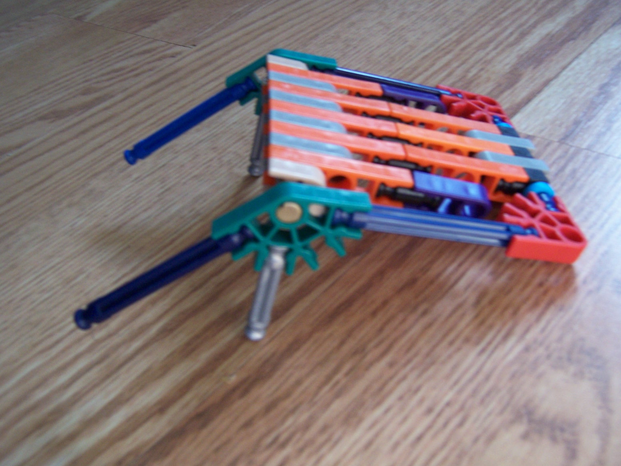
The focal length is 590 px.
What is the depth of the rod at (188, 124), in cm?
20.8
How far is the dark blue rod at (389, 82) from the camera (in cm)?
20.5
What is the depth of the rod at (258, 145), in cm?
21.0
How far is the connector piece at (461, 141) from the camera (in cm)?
17.9
